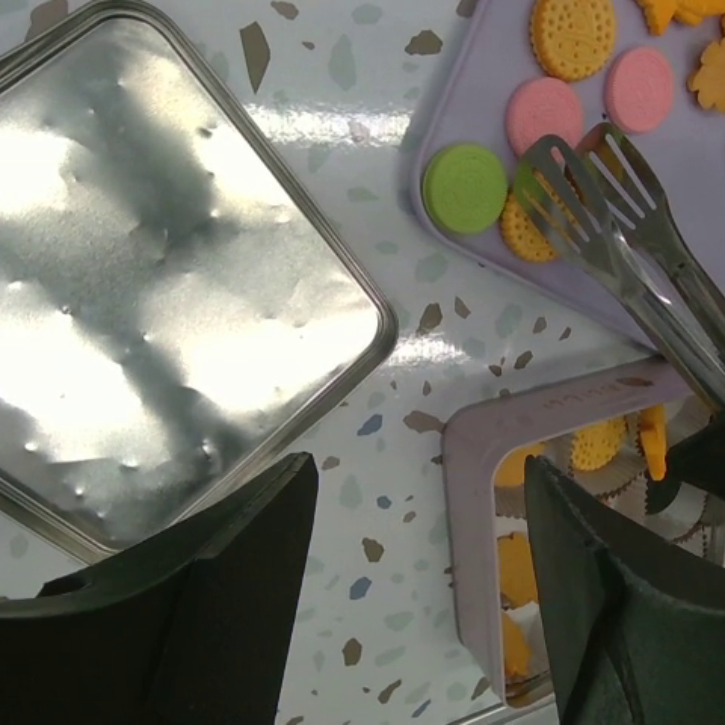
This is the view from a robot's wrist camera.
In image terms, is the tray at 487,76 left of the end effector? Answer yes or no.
no
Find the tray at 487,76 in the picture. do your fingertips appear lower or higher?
lower
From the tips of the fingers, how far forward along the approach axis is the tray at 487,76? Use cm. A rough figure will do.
22 cm
